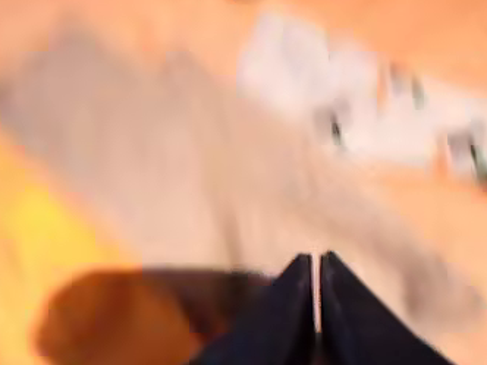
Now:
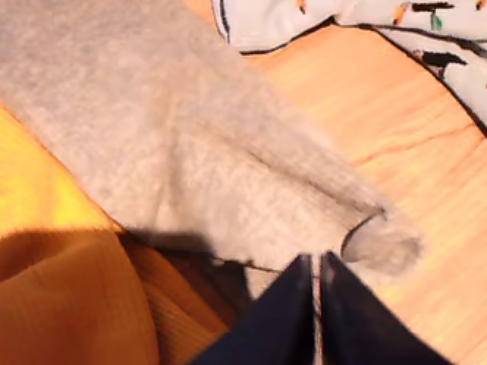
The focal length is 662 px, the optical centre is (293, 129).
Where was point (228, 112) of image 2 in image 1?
[276, 179]
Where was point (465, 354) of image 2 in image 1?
out of view
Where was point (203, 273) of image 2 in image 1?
hidden
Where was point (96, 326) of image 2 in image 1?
out of view
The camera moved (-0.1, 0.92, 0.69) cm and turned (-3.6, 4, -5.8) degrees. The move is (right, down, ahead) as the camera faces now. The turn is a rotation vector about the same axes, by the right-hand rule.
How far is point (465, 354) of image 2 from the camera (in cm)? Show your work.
Same point in image 1: out of view, so can't triangulate
Depth: about 26.8 cm
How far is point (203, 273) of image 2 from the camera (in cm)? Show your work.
Same point in image 1: hidden, so can't triangulate
Depth: about 26.0 cm
